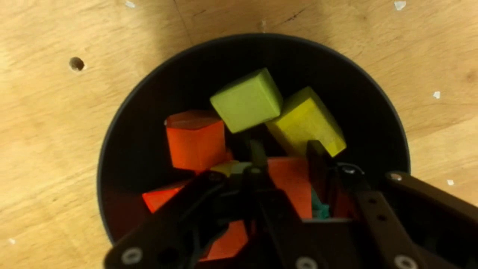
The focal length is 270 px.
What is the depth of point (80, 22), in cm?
18.2
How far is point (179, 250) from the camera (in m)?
0.082
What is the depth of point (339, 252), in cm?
8.2
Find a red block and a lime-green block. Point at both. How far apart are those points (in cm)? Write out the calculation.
Red block: pixel (195, 126), depth ~ 16.5 cm
Lime-green block: pixel (246, 103), depth ~ 16.1 cm
Gap across the image ~ 3.4 cm
Depth gap = 16.5 - 16.1 = 0.4 cm
Straight-line distance = sqrt(gap across the image**2 + depth gap**2) = sqrt(3.4**2 + 0.4**2) = 3.4 cm
